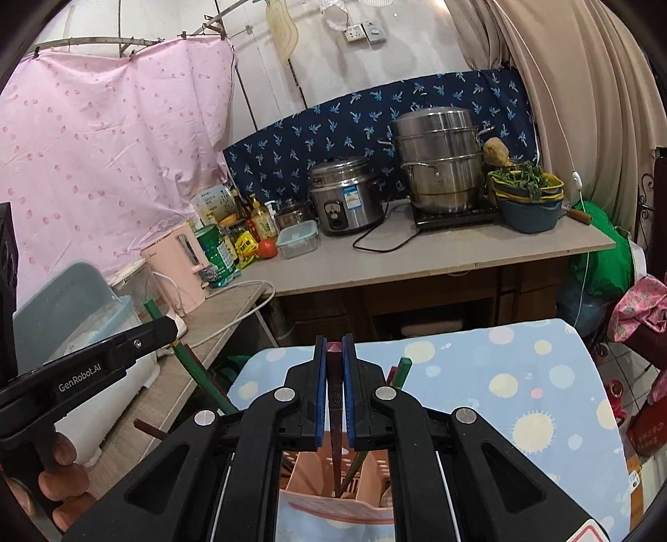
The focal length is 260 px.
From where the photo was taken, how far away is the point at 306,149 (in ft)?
3.423

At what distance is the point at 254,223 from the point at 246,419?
1087 millimetres

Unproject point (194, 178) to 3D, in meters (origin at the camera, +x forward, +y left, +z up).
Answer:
(0.974, 0.631, 0.458)

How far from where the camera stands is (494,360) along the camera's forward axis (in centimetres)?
34.4

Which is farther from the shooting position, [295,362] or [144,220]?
[144,220]

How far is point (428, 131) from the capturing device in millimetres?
601

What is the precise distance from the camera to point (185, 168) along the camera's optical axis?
90.4cm

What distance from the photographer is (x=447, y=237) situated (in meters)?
0.697

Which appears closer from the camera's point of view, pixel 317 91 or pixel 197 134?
pixel 197 134

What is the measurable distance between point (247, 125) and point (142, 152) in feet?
1.987

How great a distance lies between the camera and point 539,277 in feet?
2.049

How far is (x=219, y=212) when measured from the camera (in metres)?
1.085

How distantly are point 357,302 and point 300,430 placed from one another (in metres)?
0.763

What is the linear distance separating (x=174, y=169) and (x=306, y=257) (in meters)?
0.692

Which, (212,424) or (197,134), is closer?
(212,424)

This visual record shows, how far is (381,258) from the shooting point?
700 millimetres

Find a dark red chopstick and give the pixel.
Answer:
[334, 400]

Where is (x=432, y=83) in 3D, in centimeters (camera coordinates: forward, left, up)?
(76.5, -39.4, 79.8)
